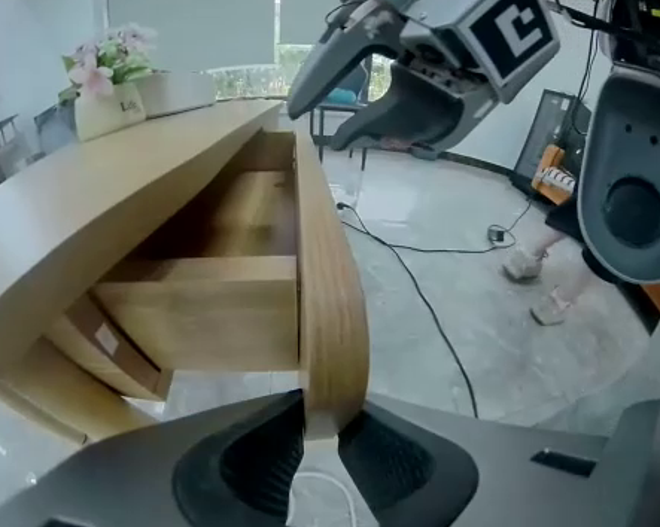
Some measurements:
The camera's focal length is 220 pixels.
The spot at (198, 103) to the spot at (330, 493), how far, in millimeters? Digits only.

859

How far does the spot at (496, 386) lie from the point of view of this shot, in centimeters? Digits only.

45.5

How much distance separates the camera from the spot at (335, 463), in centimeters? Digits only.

32.1

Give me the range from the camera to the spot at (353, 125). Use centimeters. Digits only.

18.7

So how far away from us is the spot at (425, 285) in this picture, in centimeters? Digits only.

71.2

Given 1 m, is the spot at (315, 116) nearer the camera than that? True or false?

false

